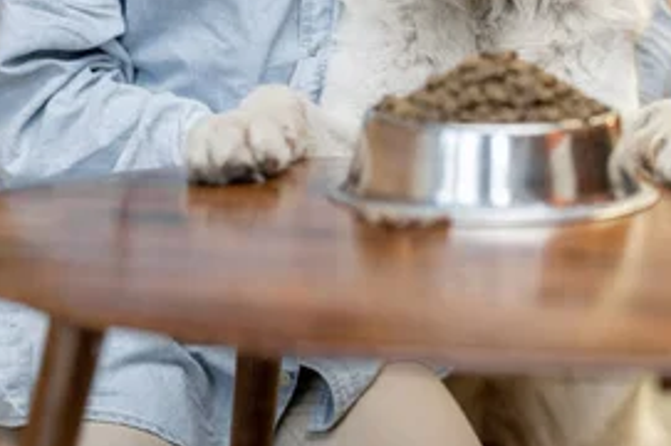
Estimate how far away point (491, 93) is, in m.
1.356
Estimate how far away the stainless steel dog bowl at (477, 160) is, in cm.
129.6
